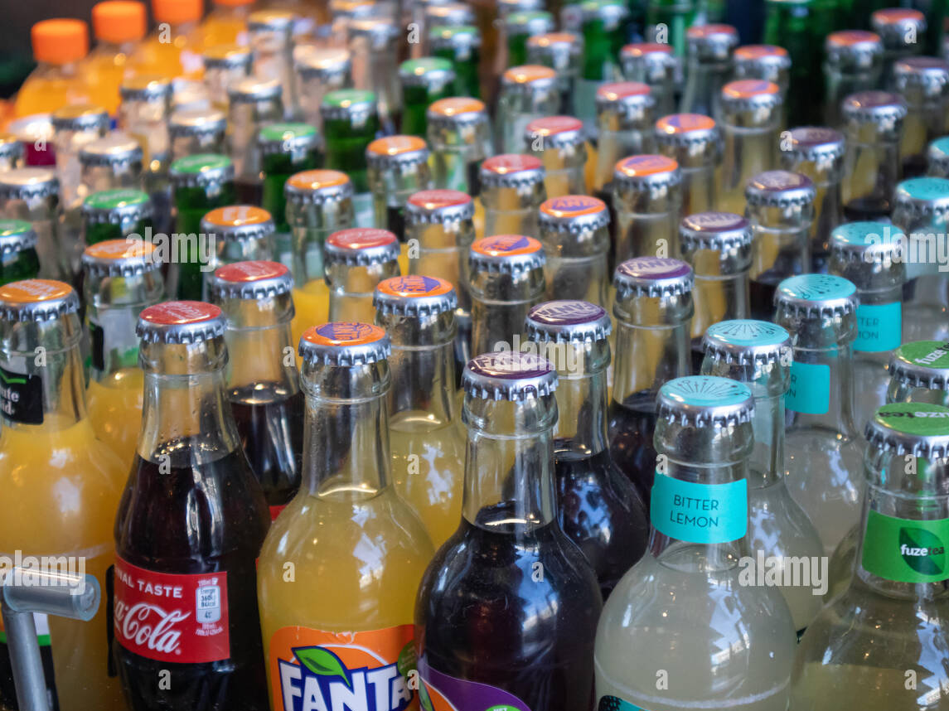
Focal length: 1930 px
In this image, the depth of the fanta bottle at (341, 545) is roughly 65 cm.
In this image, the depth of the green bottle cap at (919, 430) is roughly 59 cm.
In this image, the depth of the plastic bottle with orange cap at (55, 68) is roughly 117 cm.
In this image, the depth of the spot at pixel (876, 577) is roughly 61 cm.
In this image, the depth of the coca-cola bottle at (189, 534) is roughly 68 cm.
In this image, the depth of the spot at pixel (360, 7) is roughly 112 cm.
